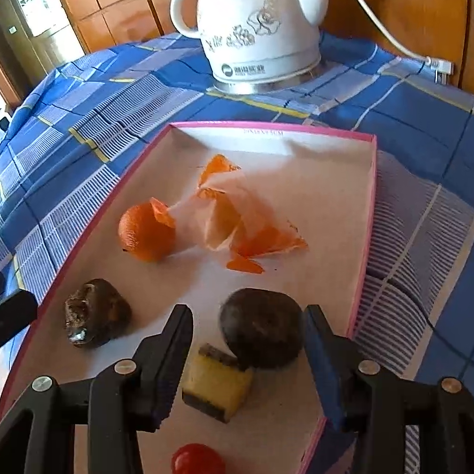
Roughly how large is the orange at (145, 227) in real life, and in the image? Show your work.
Real size ≈ 3.9 cm
Opposite edges: (136, 205), (159, 260)
Size in the image = sqrt((159 - 136)^2 + (260 - 205)^2) = 60 px
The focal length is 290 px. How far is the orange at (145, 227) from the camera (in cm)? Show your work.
Depth = focal length * real size / size in the image = 290 * 3.9 / 60 = 18.9 cm
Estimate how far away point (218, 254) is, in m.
0.156
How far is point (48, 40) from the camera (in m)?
2.543
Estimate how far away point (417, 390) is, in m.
0.066
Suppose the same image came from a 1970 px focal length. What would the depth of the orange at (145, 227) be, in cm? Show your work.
Depth = focal length * real size / size in the image = 1970 * 3.9 / 60 = 128.1 cm
